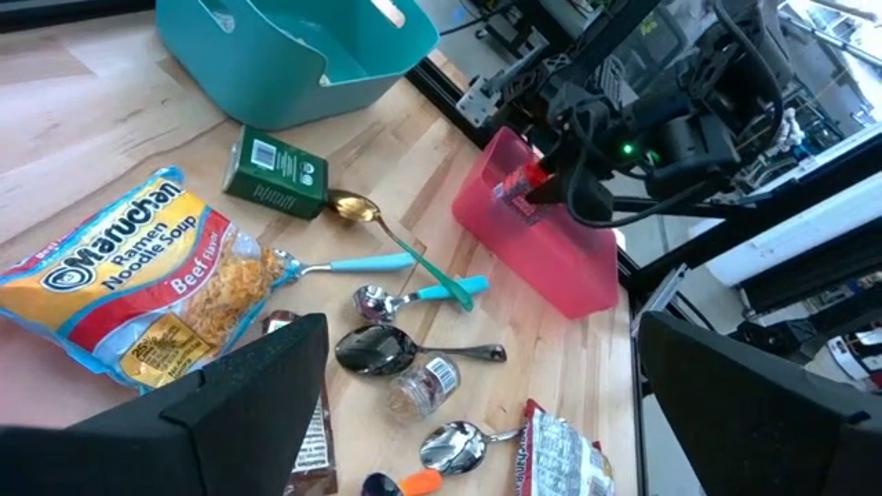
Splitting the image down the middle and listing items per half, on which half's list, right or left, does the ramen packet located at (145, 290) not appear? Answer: Right
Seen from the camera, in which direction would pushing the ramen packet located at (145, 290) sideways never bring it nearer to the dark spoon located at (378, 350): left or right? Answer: Left
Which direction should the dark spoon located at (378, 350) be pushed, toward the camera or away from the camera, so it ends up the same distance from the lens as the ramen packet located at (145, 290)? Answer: Toward the camera
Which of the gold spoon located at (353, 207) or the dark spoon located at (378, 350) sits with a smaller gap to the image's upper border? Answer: The gold spoon
